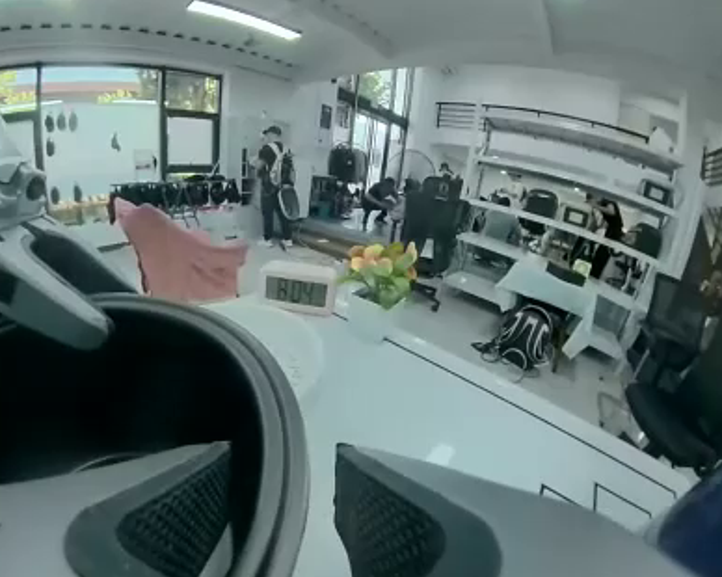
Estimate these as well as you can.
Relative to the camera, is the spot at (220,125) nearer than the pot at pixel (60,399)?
no
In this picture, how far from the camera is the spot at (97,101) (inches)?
87.8 in
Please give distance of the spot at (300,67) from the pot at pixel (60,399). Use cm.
544.3 cm
